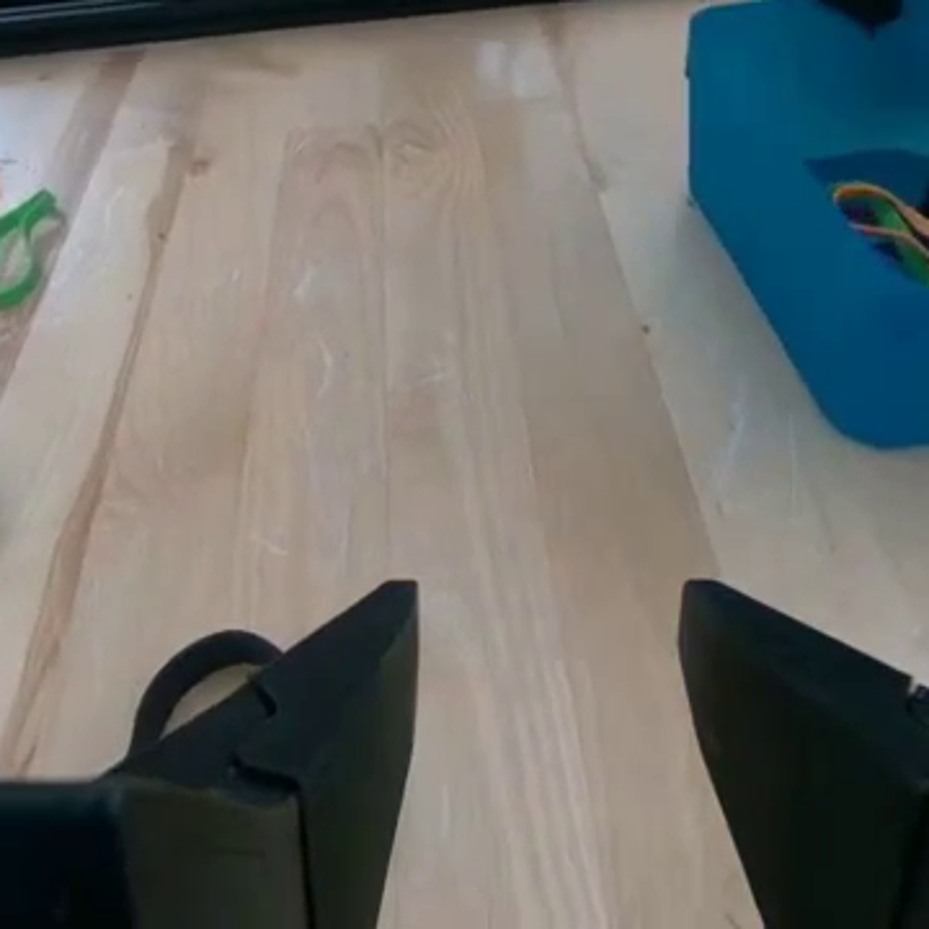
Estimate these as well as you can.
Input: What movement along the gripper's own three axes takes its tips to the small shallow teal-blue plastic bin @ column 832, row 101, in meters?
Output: 0.146 meters right, 0.077 meters up, 0.296 meters forward
